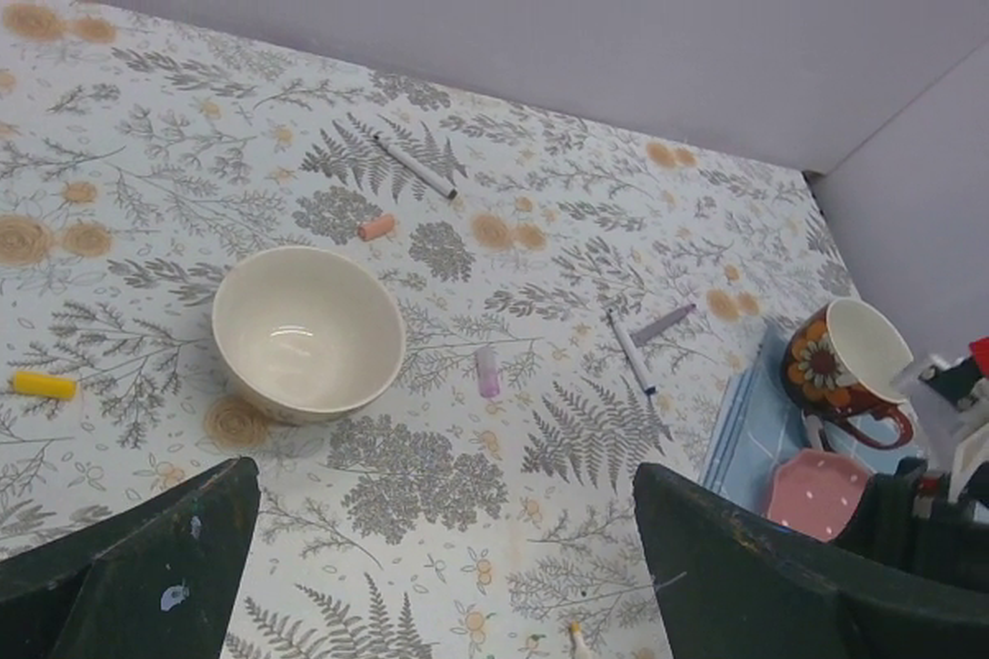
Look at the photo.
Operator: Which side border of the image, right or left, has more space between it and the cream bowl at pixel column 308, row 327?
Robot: Right.
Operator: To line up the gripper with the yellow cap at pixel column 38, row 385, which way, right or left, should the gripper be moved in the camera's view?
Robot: Left.
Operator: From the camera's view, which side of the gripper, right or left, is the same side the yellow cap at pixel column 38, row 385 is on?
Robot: Left.
